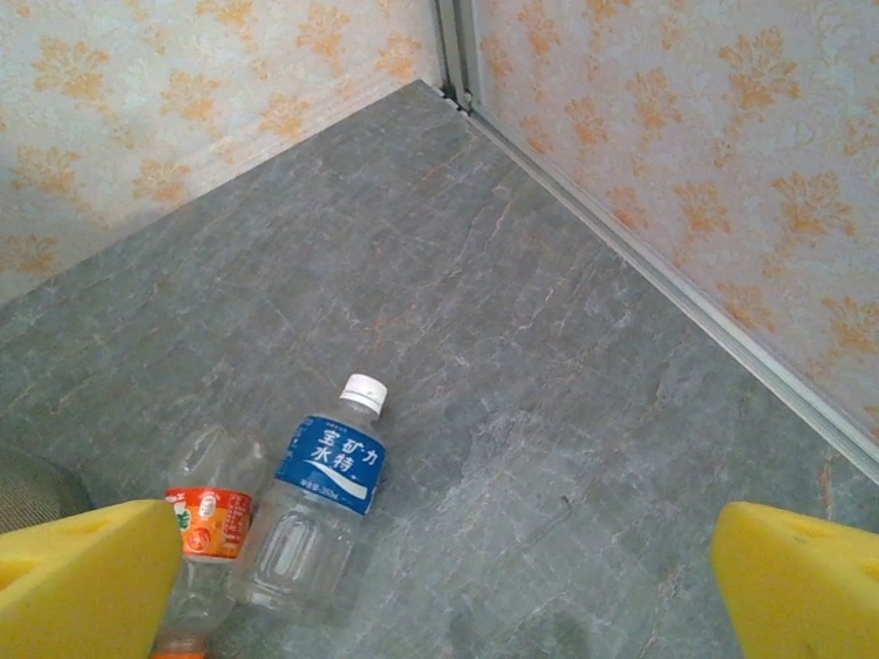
Input: Nudging the blue-label white-cap bottle at [289, 570] sideways with fingers on its left side in the camera's view: toward the gripper or away from the gripper?
Output: Toward the gripper
Input: If the items were listed from top to bottom as they appear in the image, would the blue-label white-cap bottle at [289, 570] come after the blue label at [334, 460]?
Output: Yes
Input: Which side, left or right, should the arm veer to deliberately nudge the blue-label white-cap bottle at [289, 570]?
Output: Left
